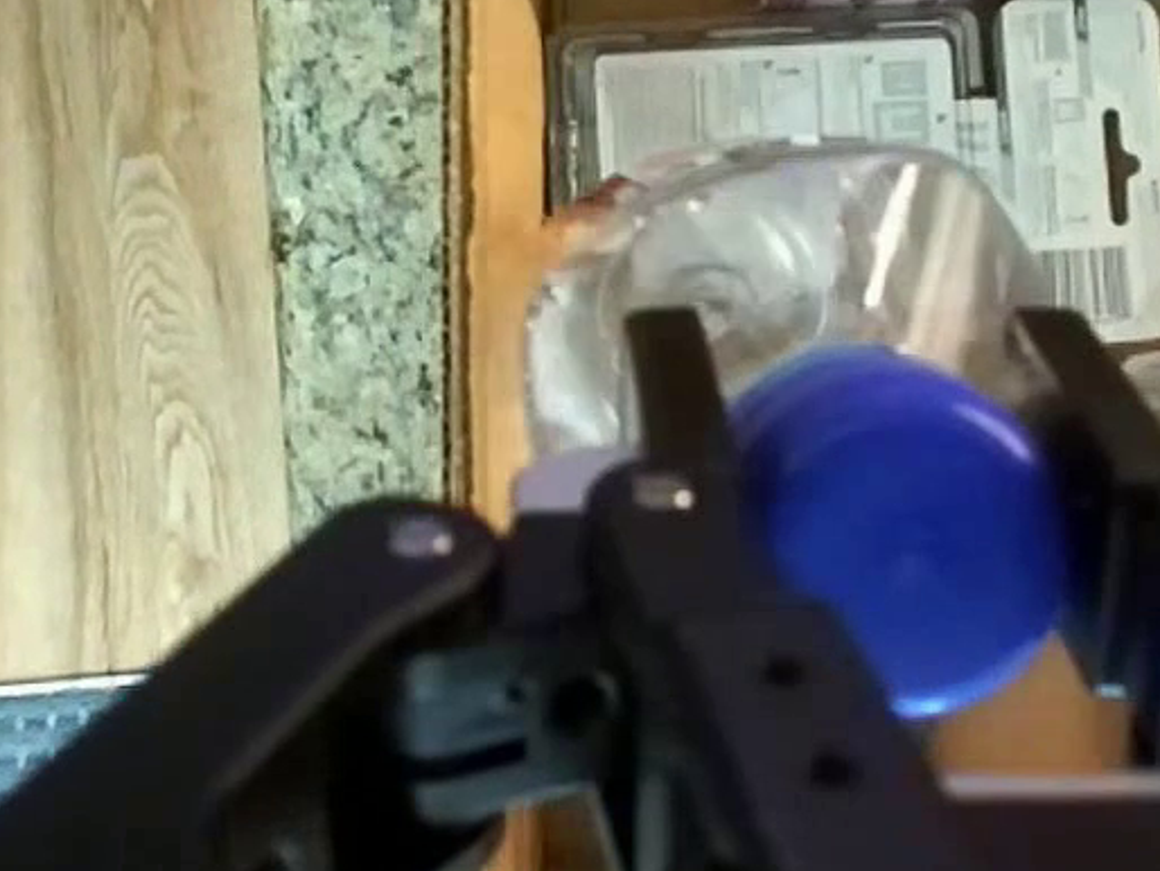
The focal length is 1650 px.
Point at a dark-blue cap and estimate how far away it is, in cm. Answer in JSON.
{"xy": [894, 479], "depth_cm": 14.7}
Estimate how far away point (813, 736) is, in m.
0.093
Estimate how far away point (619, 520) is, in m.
0.125
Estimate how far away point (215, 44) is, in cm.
139.5
